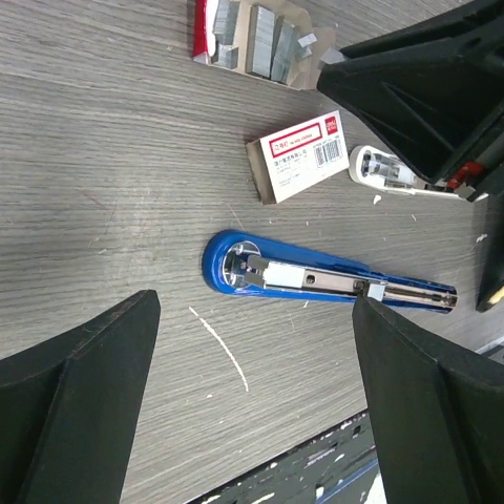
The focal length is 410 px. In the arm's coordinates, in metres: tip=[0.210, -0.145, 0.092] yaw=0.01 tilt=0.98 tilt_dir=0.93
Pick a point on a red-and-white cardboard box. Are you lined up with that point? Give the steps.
Red-and-white cardboard box: pixel (294, 158)
Going straight down, the gripper lands at: (149, 266)
Error right in the picture ≈ 0.083 m
Error up in the picture ≈ 0.057 m
Picture right, in the arm's axes = (cos(yaw), sin(yaw)) = (cos(0.01), sin(0.01)) = (1.000, 0.010)
Picture up, in the arm's axes = (-sin(yaw), cos(yaw)) = (-0.010, 1.000)
Move = error right × picture right + error up × picture up = 0.083 × (1.000, 0.010) + 0.057 × (-0.010, 1.000) = (0.082, 0.058) m
Target = tip + move = (0.210, -0.145) + (0.082, 0.058) = (0.292, -0.087) m
Distance to move = √(0.082² + 0.058²) = 0.100 m
Lined up (within 0.02 m)? 0.100 ≥ 0.02, so no
